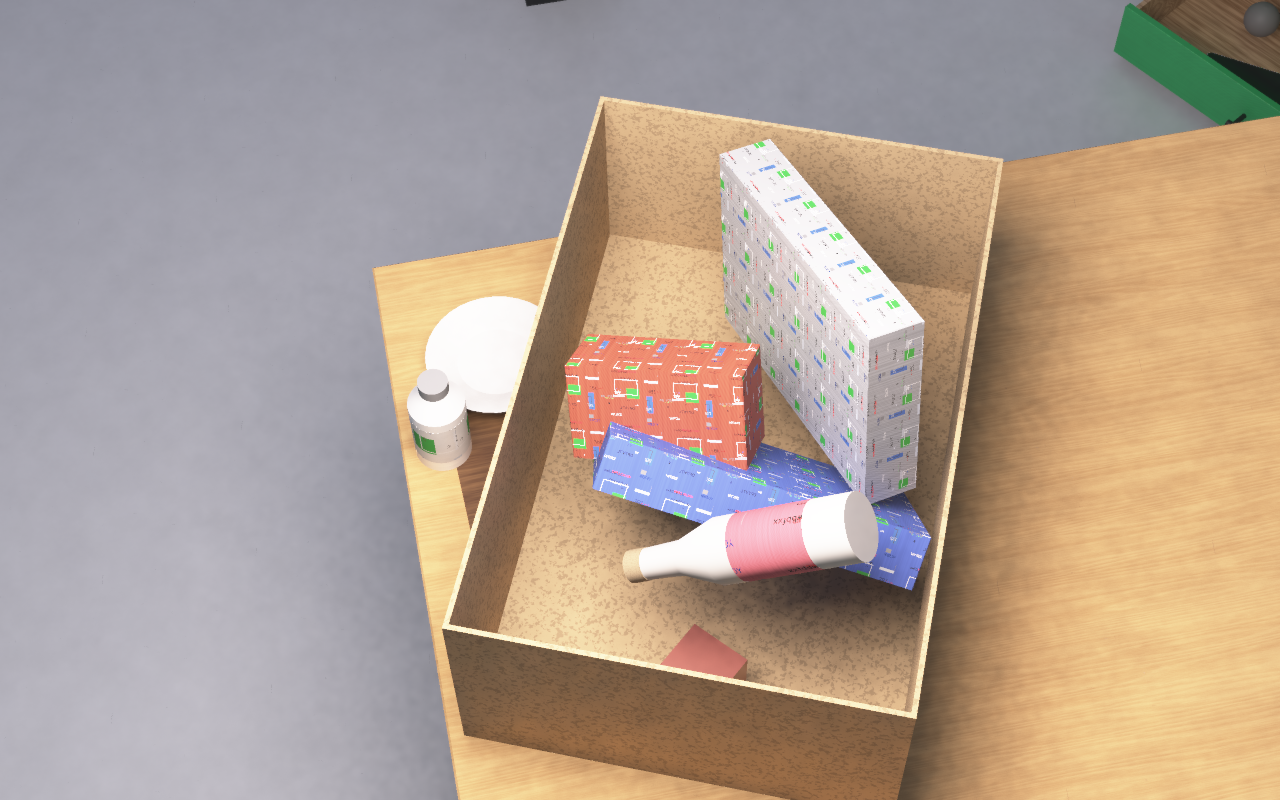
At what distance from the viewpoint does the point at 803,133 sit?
6.622ft

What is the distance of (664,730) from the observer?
1803mm

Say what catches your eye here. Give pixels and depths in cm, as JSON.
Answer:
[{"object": "plate", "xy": [482, 349], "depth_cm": 214.1}, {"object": "box", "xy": [822, 320], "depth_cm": 180.1}]

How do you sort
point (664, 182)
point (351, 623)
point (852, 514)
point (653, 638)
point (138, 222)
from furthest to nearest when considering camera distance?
point (138, 222)
point (351, 623)
point (664, 182)
point (653, 638)
point (852, 514)

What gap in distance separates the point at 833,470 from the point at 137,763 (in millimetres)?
1191

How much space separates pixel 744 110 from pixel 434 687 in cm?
110.1

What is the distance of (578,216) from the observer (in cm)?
201.1

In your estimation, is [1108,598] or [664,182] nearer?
[1108,598]

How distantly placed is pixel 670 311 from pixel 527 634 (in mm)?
401

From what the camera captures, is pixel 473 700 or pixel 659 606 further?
pixel 659 606

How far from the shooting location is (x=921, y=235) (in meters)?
2.111

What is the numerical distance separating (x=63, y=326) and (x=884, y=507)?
1642 millimetres

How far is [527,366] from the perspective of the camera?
1.881 metres

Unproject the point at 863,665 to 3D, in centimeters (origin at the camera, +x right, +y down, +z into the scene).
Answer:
(21.1, 25.0, 194.1)

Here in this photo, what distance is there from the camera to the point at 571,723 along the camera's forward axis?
183.4 cm

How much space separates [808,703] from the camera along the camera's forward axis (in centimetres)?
169.5

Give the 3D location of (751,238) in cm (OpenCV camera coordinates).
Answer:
(10.3, -14.9, 190.6)

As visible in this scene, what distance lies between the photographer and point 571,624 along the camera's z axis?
6.458ft
